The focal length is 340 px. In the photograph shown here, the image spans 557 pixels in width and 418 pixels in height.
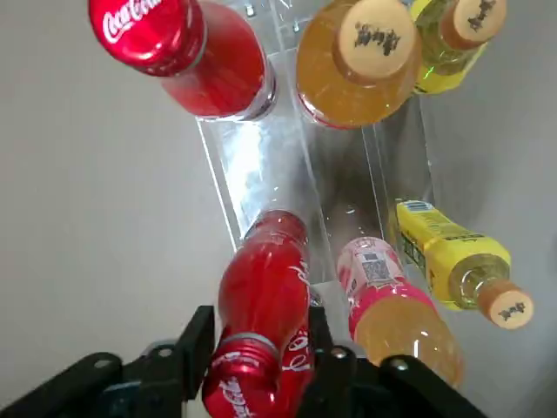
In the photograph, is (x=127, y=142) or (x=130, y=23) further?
(x=127, y=142)

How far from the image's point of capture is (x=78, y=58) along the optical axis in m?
0.42

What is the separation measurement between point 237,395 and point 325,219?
340mm

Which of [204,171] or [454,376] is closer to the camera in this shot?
[454,376]

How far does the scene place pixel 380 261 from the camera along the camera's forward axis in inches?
12.01

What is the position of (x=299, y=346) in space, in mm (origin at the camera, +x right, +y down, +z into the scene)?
(13, 84, 214)

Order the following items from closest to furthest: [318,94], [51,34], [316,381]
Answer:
[316,381], [318,94], [51,34]

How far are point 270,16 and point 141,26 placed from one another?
351mm

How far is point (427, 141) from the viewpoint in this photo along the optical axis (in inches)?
16.28

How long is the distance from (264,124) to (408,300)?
0.27 meters

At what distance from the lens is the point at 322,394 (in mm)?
80

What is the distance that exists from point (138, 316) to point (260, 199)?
10.09 inches

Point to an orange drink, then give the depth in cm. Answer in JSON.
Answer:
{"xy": [392, 313], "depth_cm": 22.6}

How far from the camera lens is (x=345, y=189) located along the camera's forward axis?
43.2 centimetres

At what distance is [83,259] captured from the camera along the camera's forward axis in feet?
1.58

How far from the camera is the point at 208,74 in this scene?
4.98 inches

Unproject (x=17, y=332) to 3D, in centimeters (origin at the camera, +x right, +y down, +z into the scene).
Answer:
(-40.5, 18.3, 51.8)

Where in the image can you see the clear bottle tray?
(260, 165)

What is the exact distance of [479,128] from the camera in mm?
406
